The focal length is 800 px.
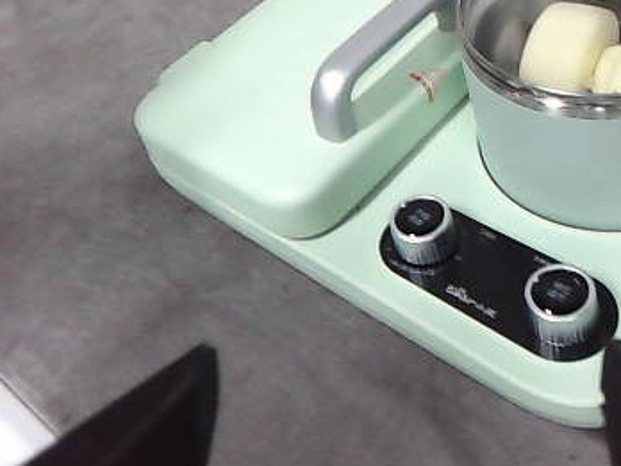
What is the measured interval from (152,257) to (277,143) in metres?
0.145

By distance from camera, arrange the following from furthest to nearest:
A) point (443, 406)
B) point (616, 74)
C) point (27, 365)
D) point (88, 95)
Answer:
point (88, 95)
point (27, 365)
point (443, 406)
point (616, 74)

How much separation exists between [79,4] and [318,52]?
0.393 metres

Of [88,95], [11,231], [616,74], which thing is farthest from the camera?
[88,95]

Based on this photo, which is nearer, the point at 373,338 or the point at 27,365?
the point at 373,338

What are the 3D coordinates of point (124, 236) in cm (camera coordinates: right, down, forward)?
(-12.8, 0.2, 57.8)

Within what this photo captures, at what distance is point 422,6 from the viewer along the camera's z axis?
45.3cm

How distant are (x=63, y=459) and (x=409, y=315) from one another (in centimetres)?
32.0

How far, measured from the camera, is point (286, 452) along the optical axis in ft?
1.436

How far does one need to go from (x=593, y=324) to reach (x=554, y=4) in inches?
6.85

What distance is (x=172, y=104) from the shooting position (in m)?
0.515

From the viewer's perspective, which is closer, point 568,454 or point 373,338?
point 568,454

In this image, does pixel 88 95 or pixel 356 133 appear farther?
pixel 88 95

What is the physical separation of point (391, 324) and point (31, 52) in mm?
501

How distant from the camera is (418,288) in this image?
1.344ft

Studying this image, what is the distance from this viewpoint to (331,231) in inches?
17.76

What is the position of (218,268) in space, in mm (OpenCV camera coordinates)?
(-59, 23, 535)

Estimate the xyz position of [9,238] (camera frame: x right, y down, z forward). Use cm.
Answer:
(-21.3, 0.3, 61.1)

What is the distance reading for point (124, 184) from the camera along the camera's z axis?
61.4cm

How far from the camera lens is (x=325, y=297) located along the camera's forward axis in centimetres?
49.4

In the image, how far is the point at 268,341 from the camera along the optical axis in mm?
487

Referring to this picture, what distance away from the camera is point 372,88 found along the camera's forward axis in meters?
0.449

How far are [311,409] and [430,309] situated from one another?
9.5 centimetres
